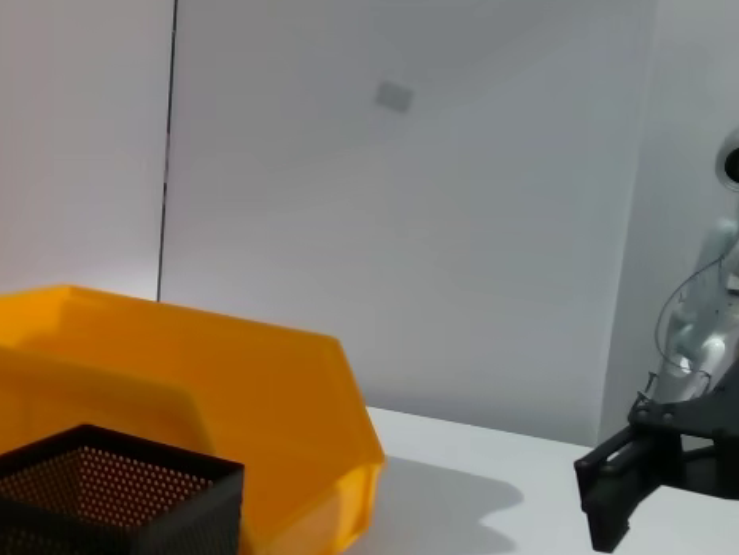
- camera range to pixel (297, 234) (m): 0.85
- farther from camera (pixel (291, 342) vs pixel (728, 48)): pixel (728, 48)
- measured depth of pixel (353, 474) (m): 0.48
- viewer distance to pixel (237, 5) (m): 0.84
